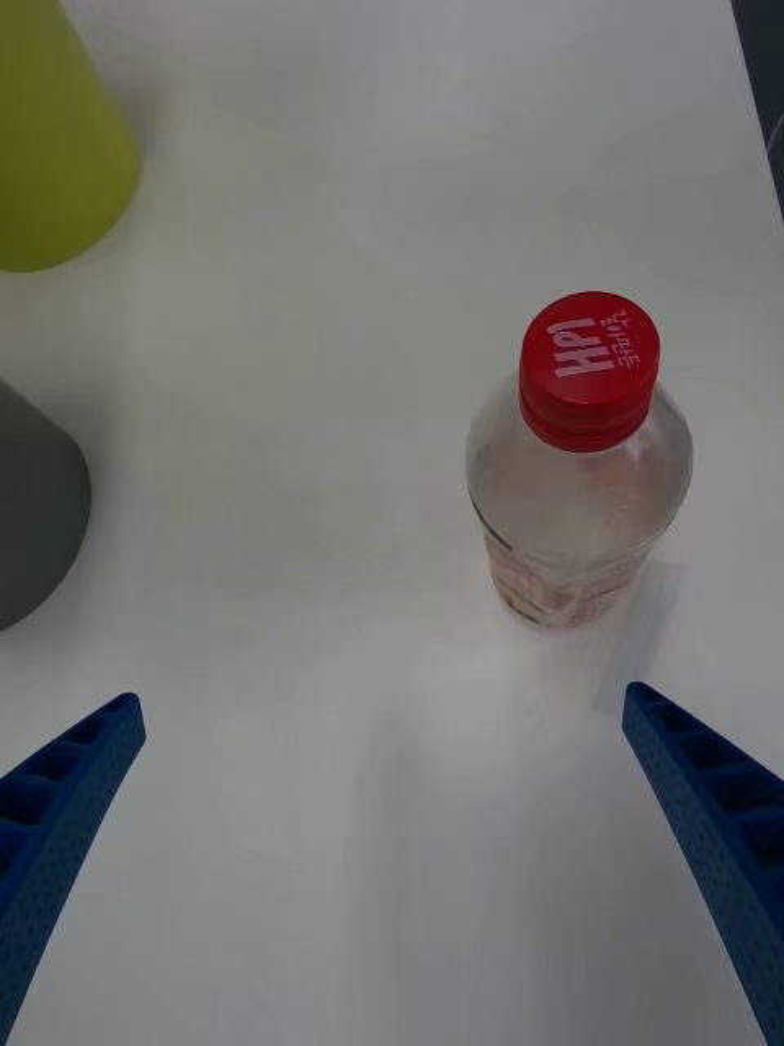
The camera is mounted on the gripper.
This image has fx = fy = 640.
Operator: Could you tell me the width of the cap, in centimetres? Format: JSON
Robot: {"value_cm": 2.9}
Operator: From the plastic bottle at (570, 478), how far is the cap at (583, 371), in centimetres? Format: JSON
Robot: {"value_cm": 3.8}
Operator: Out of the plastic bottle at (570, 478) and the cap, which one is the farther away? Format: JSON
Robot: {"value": "plastic bottle"}
